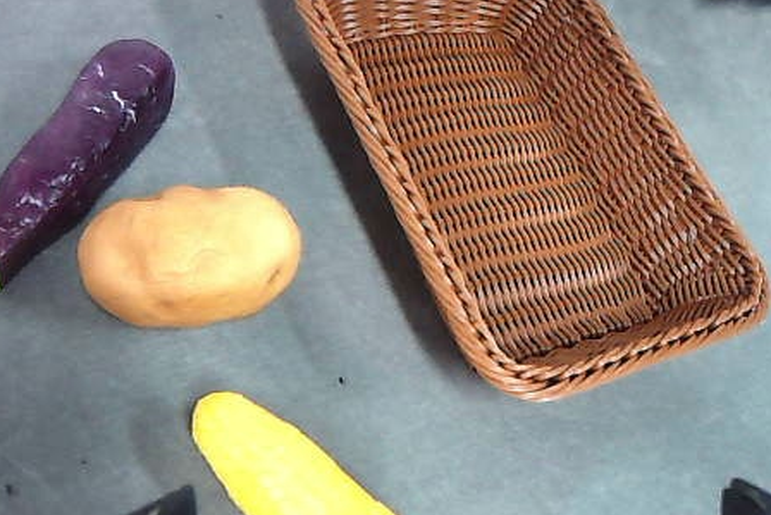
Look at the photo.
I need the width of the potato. 2.4 in
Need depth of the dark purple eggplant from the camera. 13.8 in
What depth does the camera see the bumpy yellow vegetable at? 12.4 in
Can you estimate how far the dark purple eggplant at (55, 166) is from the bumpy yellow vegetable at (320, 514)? 7.7 in
